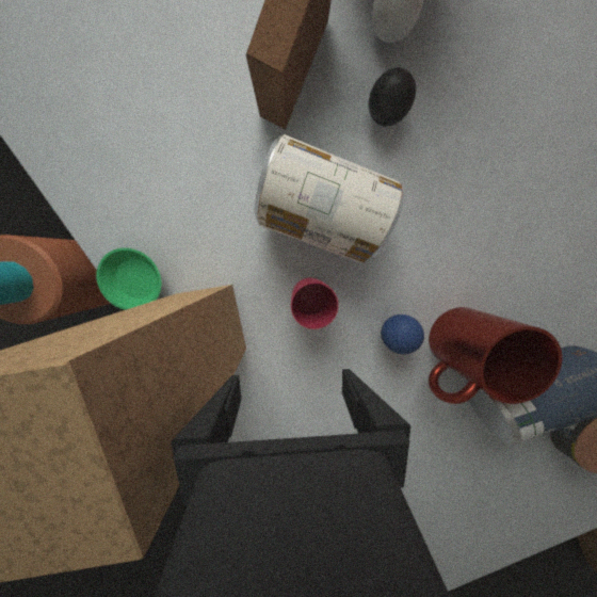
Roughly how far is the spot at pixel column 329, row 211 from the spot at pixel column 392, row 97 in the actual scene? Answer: About 11.8 centimeters.
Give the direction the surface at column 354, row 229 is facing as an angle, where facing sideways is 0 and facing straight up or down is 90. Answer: About 61 degrees.
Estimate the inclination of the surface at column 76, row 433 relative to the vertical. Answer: About 90 degrees.
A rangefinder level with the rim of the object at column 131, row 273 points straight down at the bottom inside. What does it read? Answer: About 1.1 centimeters.
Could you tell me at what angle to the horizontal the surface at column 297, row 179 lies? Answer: About 0 degrees.
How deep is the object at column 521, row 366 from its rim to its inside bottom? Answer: About 6.7 centimeters.
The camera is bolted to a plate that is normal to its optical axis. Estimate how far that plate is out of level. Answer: About 11 degrees.
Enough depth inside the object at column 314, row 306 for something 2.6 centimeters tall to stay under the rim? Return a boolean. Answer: True
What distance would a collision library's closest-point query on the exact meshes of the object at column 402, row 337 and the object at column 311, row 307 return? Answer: About 6.3 centimeters.
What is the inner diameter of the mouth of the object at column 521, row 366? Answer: About 6.6 centimeters.
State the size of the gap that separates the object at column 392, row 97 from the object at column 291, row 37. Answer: About 6.1 centimeters.
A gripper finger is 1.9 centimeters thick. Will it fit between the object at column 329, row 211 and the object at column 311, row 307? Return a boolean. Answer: True
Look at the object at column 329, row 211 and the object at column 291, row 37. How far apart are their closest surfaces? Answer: About 2.5 centimeters.
